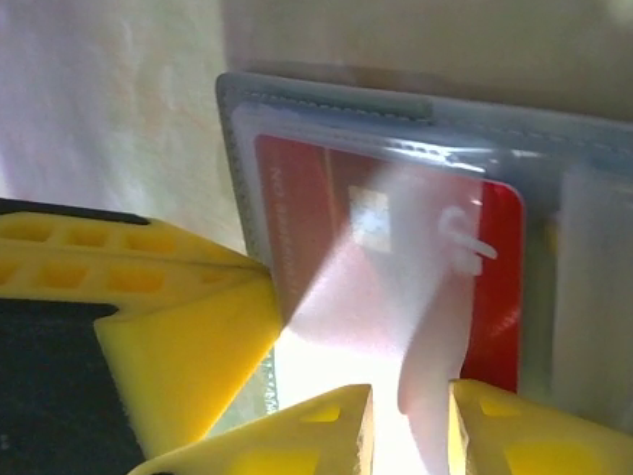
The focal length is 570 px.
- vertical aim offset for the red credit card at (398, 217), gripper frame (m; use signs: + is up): +0.031
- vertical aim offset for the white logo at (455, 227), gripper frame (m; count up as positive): +0.033
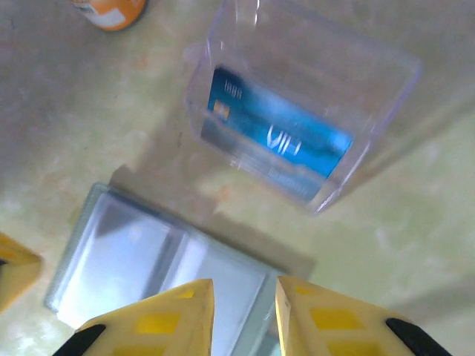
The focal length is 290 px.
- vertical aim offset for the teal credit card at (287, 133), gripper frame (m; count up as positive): +0.027
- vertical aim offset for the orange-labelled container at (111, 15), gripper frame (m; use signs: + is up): +0.093
